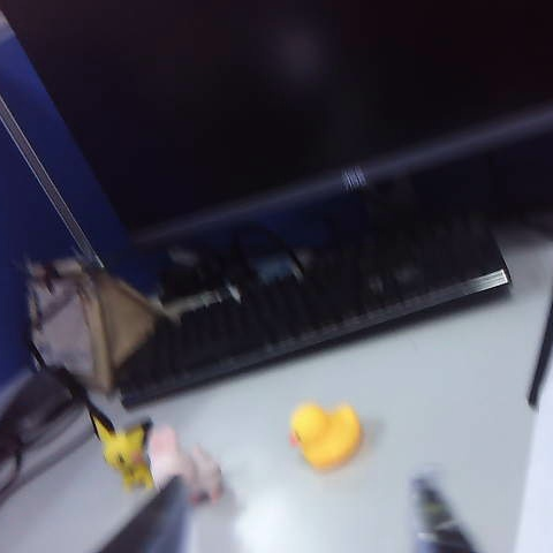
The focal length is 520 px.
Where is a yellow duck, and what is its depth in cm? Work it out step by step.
Pixel: (326, 438)
Endpoints: (290, 436), (361, 436)
Span in pixels = 361 − 290 = 71 px
True span ≈ 5.2 cm
Distance = focal length × true span / span in pixels = 520 × 5.2 / 71 = 38.1 cm
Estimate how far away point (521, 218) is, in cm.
63.4
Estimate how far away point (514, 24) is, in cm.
42.9
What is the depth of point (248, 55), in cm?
49.0
